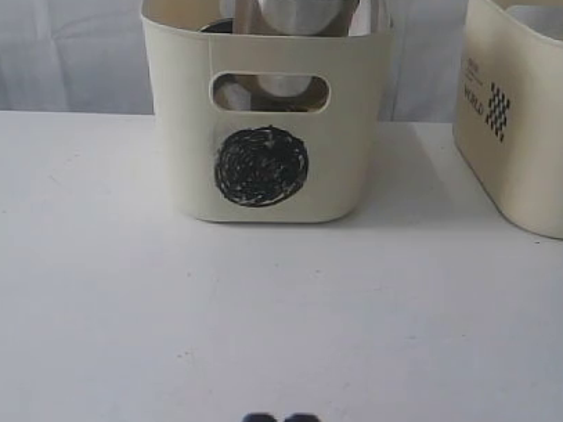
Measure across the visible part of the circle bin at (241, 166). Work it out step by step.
Actual size ≈ 15.6 cm
Edge pixels: (154, 101), (379, 101)
Size in the image = 379 - 154 = 225 px
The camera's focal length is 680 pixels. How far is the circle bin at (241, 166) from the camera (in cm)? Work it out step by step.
Depth = focal length · actual size / size in the image = 680 · 15.6 / 225 = 47.1 cm
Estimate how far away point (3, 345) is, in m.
0.393
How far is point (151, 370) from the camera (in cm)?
38.0
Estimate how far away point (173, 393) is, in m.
0.365
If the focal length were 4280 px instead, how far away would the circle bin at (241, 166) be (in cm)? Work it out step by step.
Depth = focal length · actual size / size in the image = 4280 · 15.6 / 225 = 296.7 cm
